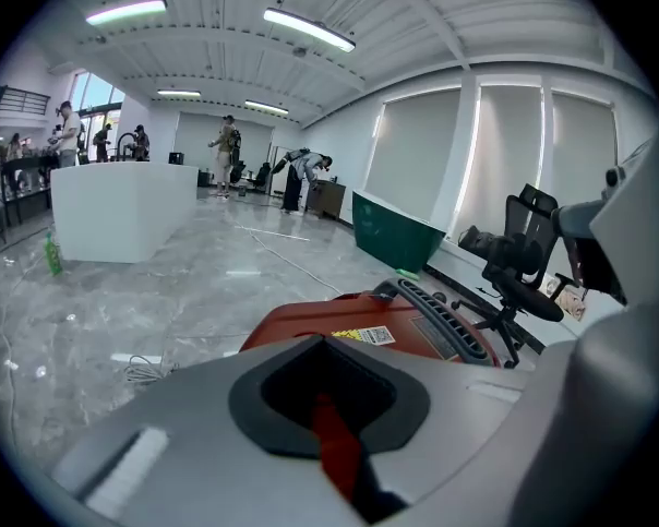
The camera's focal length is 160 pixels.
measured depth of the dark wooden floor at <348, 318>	Not in frame.
